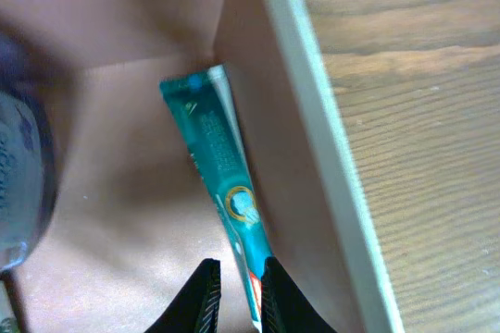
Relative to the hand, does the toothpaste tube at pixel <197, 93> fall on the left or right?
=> left
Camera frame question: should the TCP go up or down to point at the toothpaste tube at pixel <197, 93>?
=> up
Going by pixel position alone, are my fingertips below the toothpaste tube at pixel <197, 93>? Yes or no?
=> yes
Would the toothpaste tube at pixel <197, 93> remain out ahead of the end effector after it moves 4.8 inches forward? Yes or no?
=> no
